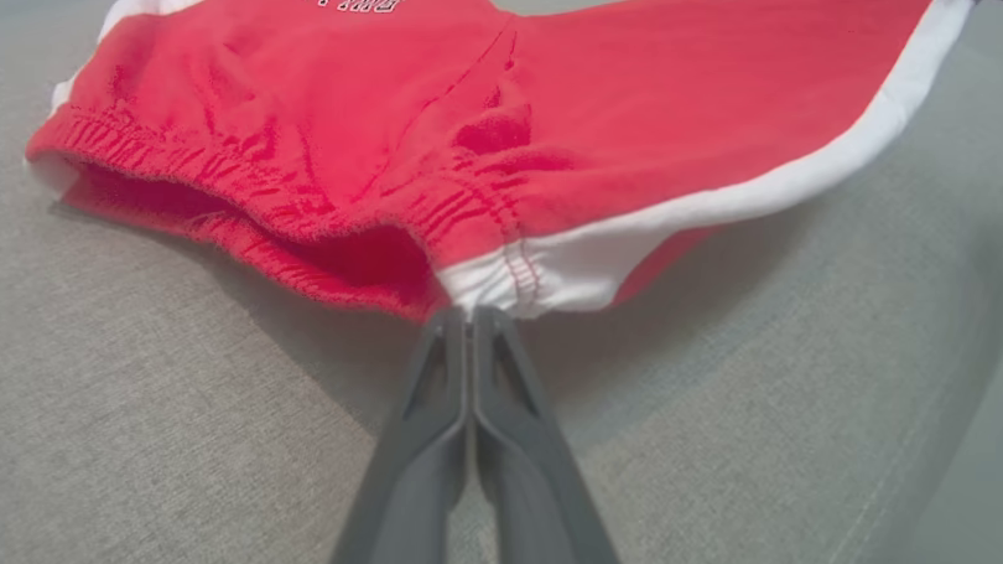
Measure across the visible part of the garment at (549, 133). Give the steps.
Real size ≈ 27.4 cm
Edge pixels: (41, 125), (892, 139)
Apparent size = √((892 - 41)² + (139 - 125)²) = 851 px
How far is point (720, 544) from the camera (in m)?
0.169
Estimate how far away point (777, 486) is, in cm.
18.3
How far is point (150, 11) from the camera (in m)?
0.277
